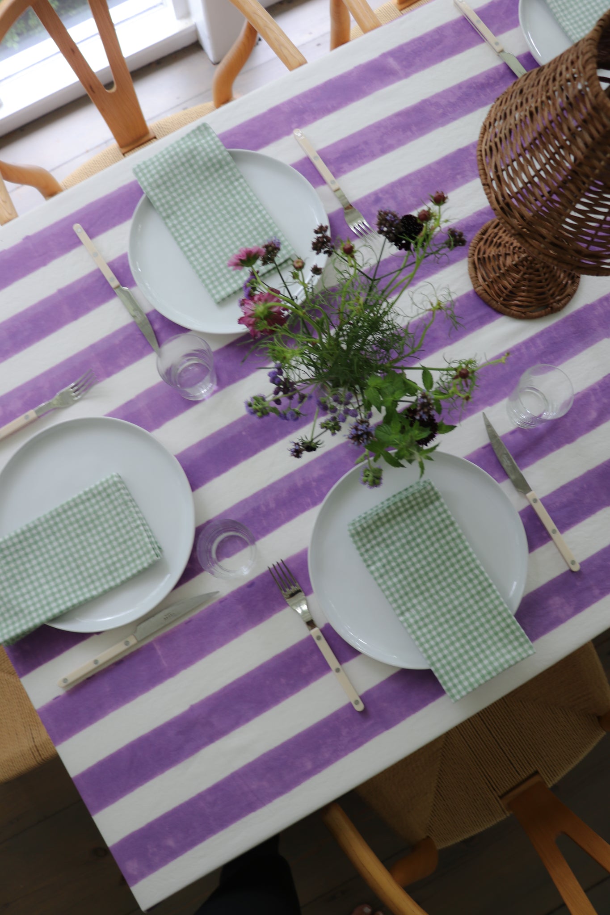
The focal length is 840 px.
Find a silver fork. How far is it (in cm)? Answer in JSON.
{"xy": [316, 634], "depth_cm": 105.9}
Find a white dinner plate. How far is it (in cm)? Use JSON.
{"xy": [360, 586], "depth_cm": 106.4}
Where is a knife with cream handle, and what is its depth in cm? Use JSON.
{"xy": [136, 637], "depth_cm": 105.7}
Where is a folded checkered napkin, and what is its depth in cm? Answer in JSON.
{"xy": [439, 587], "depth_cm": 104.4}
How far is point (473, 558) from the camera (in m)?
1.042
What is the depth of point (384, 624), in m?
1.054
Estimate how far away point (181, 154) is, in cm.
113.5
